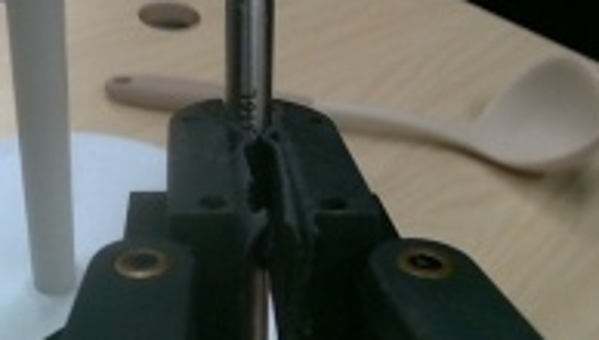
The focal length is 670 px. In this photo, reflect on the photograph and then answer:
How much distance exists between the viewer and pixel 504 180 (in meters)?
0.422

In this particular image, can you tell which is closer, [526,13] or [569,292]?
[569,292]

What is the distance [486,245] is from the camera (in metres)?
0.374

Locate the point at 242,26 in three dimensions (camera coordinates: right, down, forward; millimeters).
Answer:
(-8, -21, 96)

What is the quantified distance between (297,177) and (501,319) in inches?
1.19

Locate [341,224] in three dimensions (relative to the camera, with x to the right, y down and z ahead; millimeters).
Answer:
(4, 6, 79)

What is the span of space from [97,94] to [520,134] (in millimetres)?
268

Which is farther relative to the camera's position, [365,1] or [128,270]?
[365,1]

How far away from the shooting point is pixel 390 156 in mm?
422

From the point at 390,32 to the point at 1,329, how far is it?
39.0 centimetres

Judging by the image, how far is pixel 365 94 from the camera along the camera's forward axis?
471mm

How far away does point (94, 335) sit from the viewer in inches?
2.38

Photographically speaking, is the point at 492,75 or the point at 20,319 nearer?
the point at 20,319

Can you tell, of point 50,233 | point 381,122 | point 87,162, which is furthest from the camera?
point 381,122

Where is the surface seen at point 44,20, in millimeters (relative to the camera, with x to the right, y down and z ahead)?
(-80, -47, 198)

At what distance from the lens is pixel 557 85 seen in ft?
1.444

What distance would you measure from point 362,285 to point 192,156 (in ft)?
0.094

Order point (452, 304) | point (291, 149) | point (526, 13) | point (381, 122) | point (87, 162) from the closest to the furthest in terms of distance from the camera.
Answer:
point (452, 304) → point (291, 149) → point (87, 162) → point (381, 122) → point (526, 13)

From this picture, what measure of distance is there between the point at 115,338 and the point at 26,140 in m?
0.190

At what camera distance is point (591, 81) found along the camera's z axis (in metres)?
0.417

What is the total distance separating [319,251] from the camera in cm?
7.9

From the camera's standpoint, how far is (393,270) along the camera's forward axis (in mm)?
75

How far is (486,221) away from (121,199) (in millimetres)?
198
